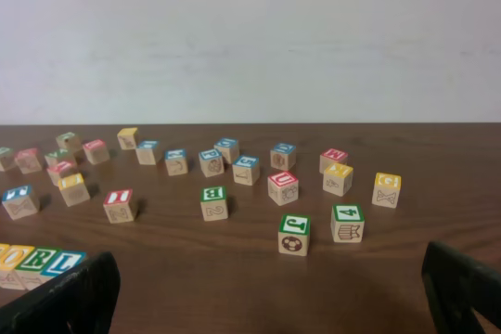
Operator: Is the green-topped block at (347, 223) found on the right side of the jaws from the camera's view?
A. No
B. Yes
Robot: B. Yes
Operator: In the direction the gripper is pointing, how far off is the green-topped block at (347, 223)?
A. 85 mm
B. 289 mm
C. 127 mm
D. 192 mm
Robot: D. 192 mm
